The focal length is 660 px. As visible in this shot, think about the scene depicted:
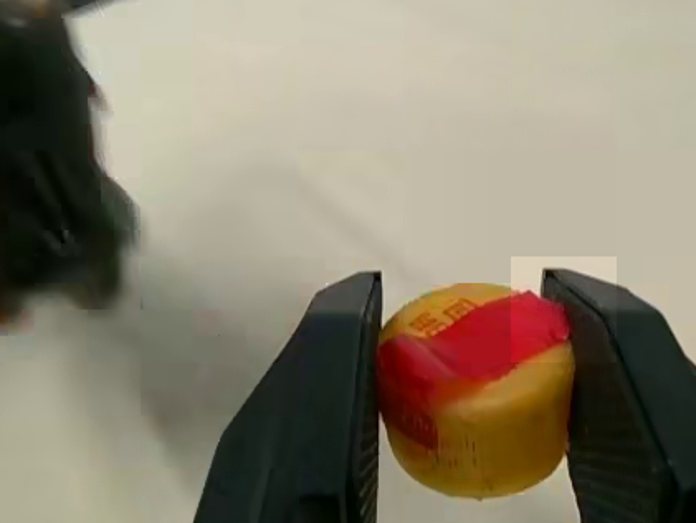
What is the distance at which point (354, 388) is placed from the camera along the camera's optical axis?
0.068 m

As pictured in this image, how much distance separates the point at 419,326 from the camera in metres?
0.085

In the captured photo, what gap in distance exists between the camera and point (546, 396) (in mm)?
77

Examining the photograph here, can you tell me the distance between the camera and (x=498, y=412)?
0.248 ft

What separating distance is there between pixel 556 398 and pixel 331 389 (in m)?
0.029

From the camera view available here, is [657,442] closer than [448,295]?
Yes

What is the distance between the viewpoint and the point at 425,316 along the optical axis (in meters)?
0.086

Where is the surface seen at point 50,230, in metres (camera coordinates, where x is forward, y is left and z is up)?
(0.183, 0.081, 0.009)

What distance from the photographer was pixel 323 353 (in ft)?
0.240

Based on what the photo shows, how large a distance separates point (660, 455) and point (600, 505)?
1.6cm

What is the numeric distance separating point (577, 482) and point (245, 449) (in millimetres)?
43

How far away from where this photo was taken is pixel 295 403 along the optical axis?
0.221 feet

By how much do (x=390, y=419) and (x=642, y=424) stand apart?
0.032 metres

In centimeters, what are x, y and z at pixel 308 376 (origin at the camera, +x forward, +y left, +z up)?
(7.0, 0.4, -1.2)

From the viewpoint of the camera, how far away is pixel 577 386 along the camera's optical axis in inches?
3.12

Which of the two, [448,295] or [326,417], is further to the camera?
[448,295]

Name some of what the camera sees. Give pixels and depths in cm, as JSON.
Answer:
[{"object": "yellow cap", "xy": [475, 388], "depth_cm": 7.6}]

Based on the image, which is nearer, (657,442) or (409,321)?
(657,442)
